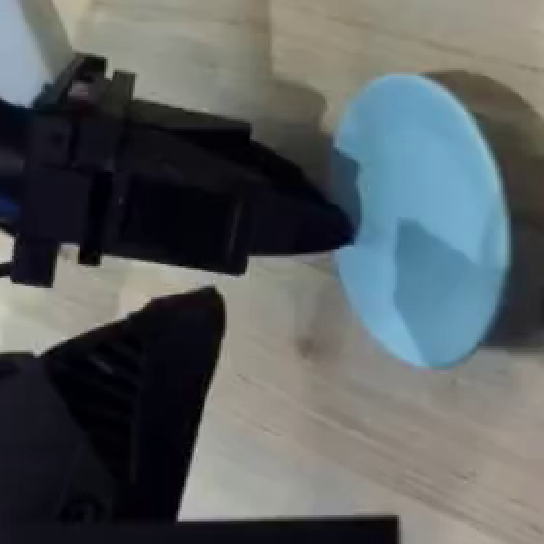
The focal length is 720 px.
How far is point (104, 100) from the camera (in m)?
0.245
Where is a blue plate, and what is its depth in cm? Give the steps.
Pixel: (415, 177)
Edge pixels: (413, 77), (429, 366)
Apparent span = sqrt((429 - 413)**2 + (366 - 77)**2) = 289 px
True span ~ 11.3 cm
Depth = focal length * true span / apparent span = 720 * 11.3 / 289 = 28.2 cm
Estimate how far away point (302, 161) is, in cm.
33.1
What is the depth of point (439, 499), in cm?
32.5
